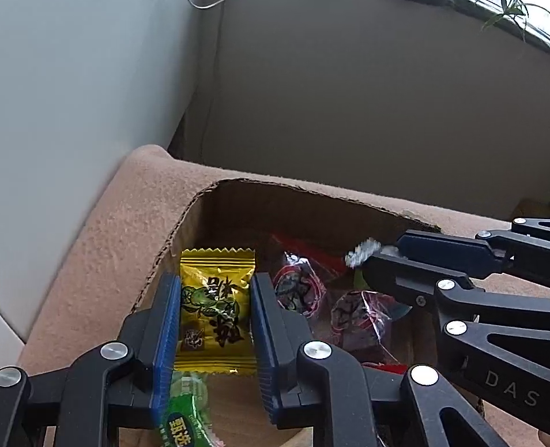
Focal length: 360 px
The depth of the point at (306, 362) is 81 mm.
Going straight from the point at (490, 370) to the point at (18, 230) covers 229 mm.
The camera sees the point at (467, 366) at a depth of 88 mm.
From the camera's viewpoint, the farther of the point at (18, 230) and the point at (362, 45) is the point at (362, 45).
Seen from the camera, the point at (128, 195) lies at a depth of 278 mm.
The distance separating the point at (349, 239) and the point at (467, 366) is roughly 156 mm.
